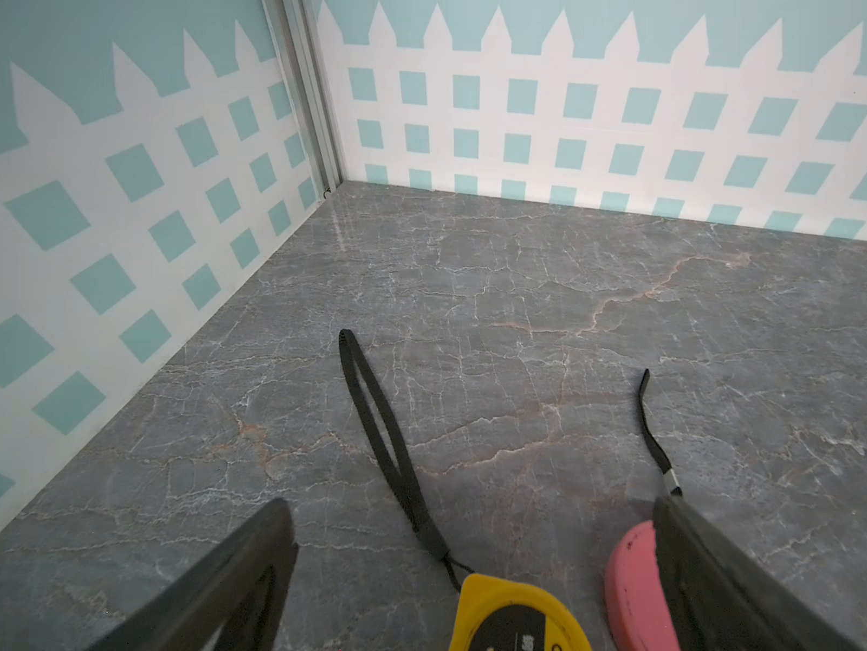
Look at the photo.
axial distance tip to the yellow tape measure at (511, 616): 11 mm
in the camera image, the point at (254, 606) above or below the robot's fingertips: below
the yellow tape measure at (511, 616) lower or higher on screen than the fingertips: lower
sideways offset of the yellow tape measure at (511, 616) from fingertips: 16 mm to the right
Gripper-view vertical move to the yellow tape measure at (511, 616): down
